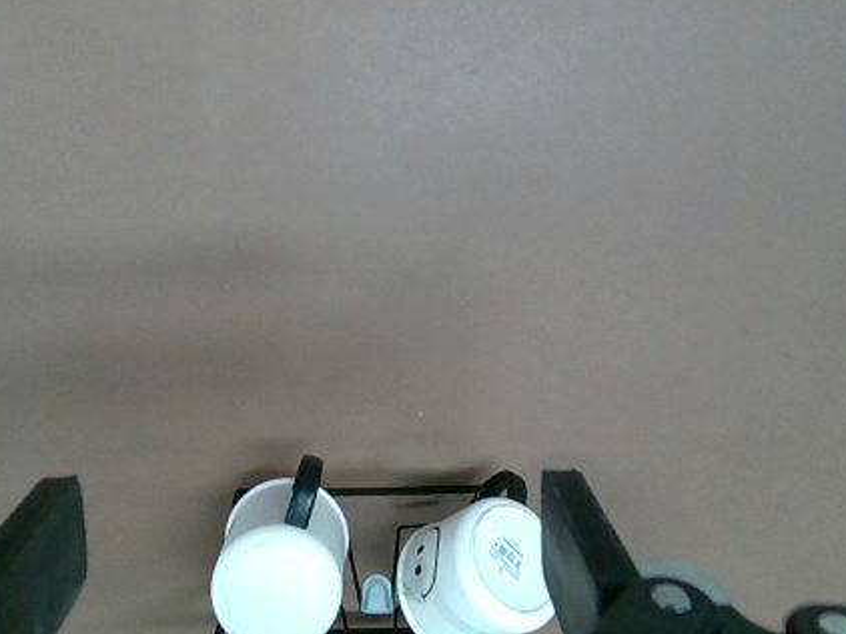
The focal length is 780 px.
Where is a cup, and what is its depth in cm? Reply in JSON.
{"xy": [277, 572], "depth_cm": 49.4}
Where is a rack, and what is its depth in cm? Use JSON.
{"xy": [393, 632], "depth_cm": 60.5}
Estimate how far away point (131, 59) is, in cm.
62.5
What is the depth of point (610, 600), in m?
0.11
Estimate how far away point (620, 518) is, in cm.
66.9
